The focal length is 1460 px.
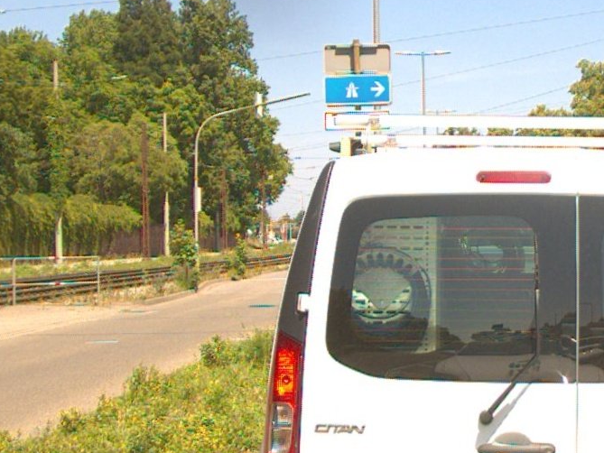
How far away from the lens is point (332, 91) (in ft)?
86.6

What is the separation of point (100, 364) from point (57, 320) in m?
10.0

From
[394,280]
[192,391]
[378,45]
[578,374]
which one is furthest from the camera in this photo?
[378,45]

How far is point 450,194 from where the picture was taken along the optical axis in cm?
446

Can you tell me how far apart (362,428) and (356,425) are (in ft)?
0.13

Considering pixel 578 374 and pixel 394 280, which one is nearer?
pixel 578 374

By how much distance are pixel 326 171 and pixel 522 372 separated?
0.84 m

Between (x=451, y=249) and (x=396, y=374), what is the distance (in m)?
0.89

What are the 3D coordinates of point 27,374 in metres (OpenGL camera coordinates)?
(-3.10, -1.61, -17.33)

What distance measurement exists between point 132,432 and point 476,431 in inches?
215

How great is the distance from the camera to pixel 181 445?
27.4 feet

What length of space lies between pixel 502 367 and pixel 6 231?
6915cm

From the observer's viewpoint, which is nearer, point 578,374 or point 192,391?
point 578,374

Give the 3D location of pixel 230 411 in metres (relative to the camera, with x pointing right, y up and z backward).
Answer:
(-0.49, -1.25, -10.50)

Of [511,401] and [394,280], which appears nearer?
[511,401]

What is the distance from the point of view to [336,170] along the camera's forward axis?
4434 mm

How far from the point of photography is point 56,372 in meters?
17.3

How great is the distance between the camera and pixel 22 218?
7414 centimetres

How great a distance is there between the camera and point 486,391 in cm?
435

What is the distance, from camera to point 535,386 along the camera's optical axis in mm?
4304

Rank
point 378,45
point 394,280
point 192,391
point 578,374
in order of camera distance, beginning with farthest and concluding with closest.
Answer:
1. point 378,45
2. point 192,391
3. point 394,280
4. point 578,374

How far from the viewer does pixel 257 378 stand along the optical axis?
13.0 m

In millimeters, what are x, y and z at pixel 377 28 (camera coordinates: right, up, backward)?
(1485, 3697, -28636)
